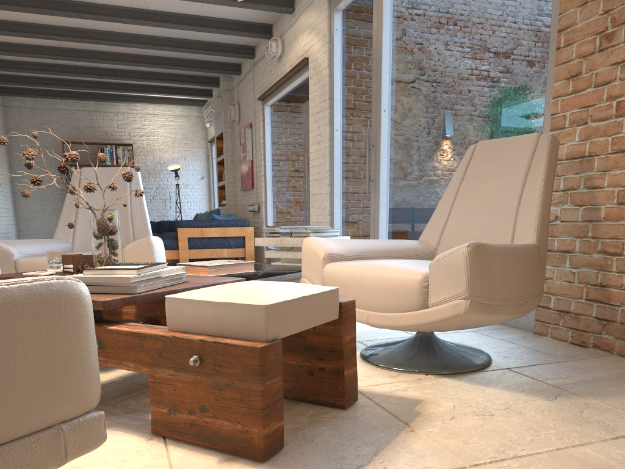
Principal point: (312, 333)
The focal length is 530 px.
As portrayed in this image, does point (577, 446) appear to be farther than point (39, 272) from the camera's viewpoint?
No

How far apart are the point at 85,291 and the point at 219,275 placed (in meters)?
1.76

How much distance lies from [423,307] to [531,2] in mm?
2037

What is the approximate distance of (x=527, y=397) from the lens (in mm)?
1860

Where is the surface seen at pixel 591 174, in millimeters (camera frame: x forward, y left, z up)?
(2446, -1281, 732)

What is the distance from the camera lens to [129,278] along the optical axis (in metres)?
1.67

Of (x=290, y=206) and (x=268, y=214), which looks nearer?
(x=290, y=206)

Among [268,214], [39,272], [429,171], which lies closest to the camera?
[39,272]

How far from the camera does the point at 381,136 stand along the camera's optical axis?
4370mm

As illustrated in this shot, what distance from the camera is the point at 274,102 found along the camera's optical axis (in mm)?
7195

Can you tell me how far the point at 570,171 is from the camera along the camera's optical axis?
8.38 feet

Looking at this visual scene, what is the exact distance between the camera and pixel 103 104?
10.8 metres

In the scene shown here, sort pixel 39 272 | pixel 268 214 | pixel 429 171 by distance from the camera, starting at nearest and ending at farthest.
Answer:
pixel 39 272, pixel 429 171, pixel 268 214

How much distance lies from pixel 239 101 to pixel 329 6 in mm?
3861

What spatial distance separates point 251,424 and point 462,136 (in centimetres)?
282

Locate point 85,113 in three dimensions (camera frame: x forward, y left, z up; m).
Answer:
(10.75, 4.58, 4.44)

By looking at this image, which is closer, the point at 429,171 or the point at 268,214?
the point at 429,171

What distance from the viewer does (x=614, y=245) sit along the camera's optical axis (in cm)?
236

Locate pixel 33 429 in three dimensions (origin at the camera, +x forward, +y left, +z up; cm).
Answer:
(87, 46, -16)

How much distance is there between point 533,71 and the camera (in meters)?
2.85

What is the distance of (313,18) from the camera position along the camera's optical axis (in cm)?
543

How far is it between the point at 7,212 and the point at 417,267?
10120mm

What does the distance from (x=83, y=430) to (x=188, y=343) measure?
1.62 feet
